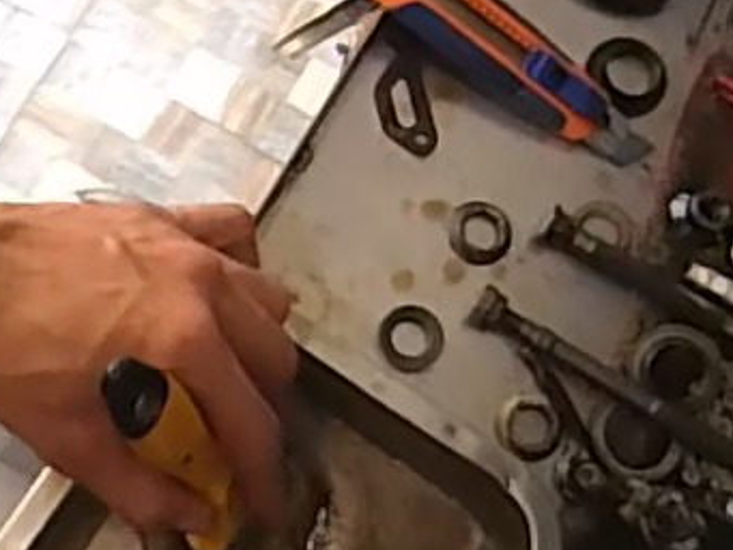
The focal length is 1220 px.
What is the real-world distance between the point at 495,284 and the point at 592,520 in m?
0.107

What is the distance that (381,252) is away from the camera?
544 millimetres

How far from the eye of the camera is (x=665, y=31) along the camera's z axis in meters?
0.584

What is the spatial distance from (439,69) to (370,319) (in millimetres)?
121

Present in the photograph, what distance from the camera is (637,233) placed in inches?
22.03

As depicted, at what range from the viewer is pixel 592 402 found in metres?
0.532

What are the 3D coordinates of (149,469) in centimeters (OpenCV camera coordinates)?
(-7.3, 6.5, 40.4)

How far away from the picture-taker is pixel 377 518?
513mm

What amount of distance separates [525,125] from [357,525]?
197 millimetres

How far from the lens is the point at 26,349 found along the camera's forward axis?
14.76 inches

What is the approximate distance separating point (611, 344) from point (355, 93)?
0.157 metres

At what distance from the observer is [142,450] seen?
1.255 ft

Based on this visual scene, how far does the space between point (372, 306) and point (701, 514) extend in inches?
6.29

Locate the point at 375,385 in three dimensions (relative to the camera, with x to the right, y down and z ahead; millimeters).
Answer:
(3, 44, 491)

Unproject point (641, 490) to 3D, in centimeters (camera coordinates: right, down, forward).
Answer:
(11.3, 9.0, 52.8)

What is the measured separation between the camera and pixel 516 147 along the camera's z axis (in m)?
0.570

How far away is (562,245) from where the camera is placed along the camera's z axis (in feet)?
1.794
